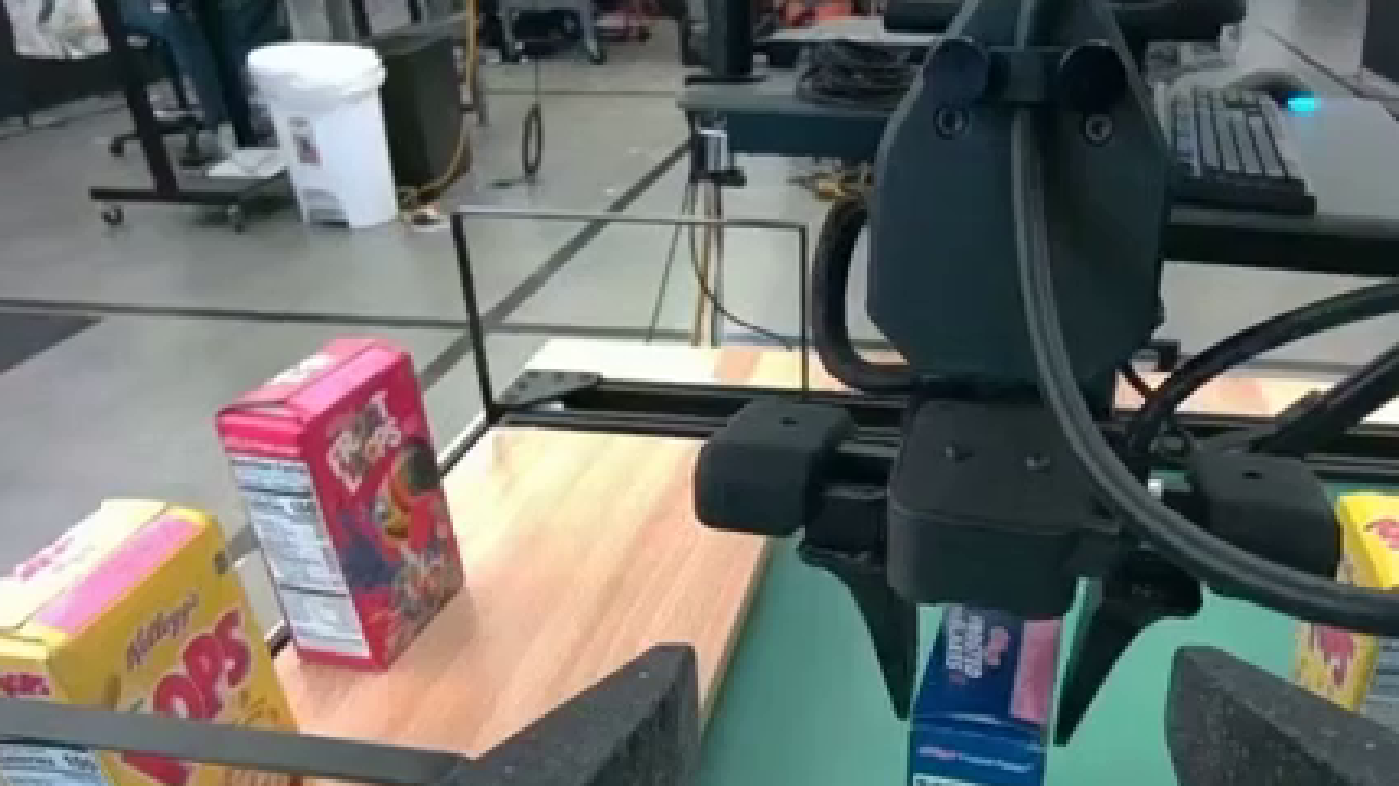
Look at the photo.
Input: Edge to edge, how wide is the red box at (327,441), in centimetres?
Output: 7.8
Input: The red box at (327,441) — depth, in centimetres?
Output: 40.8
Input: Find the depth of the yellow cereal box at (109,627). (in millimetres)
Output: 296
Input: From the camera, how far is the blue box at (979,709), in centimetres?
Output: 32.0
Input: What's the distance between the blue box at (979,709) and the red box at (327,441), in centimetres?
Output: 27.0
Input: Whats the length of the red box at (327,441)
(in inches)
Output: 5.2
